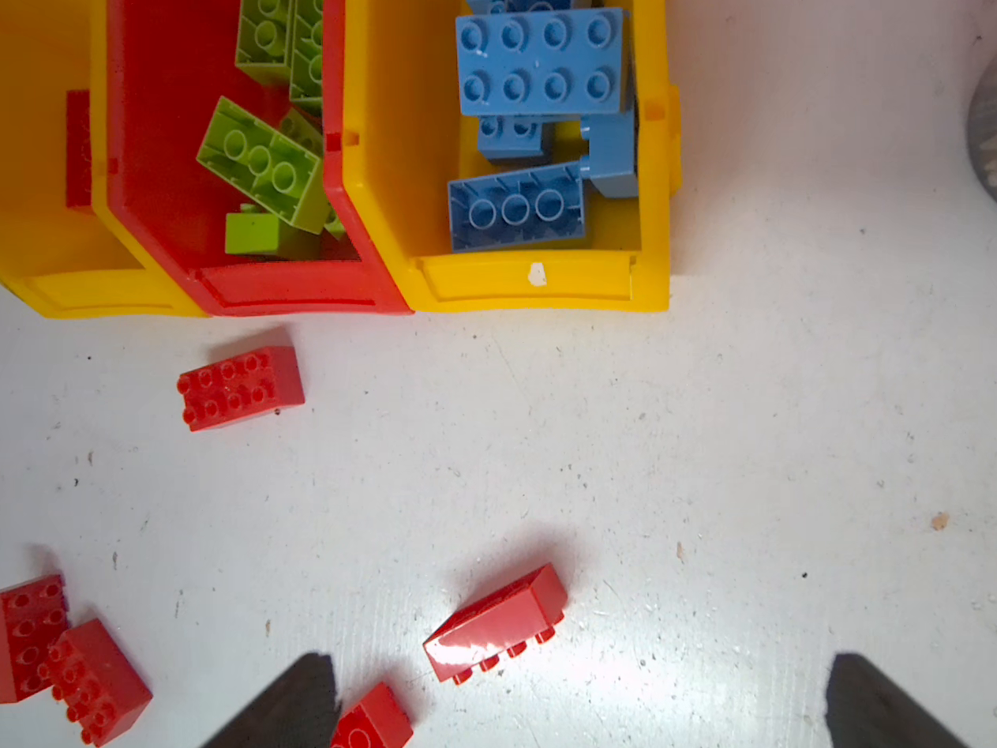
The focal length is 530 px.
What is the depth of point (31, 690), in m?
0.332
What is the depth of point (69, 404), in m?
0.351
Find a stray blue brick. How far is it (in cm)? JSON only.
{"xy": [522, 207], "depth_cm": 25.1}
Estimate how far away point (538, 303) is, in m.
0.234
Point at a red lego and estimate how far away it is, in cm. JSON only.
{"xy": [490, 628], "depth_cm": 24.4}
